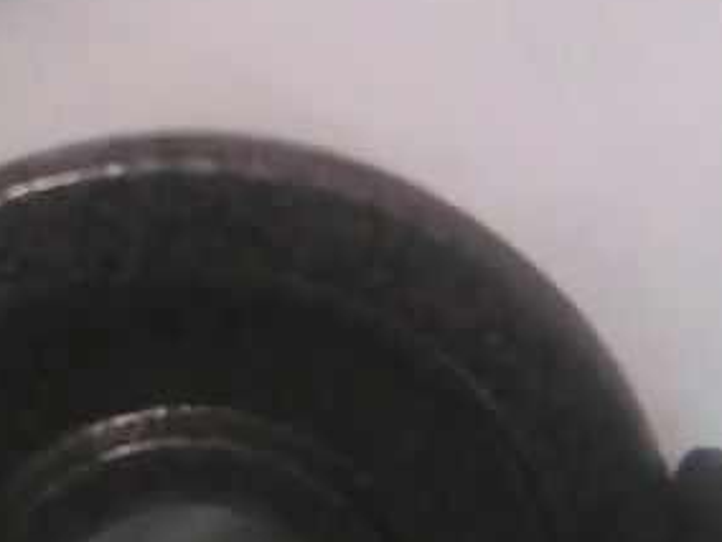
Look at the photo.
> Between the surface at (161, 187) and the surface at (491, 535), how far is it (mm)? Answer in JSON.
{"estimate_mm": 39}
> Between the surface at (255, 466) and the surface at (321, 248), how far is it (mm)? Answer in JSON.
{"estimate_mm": 19}
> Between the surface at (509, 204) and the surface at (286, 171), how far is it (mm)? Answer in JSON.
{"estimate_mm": 32}
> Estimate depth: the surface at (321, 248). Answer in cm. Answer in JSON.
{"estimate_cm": 9.9}
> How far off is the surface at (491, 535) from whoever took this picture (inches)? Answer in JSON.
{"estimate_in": 4.2}
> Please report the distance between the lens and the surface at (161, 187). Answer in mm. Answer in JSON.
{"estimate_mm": 96}
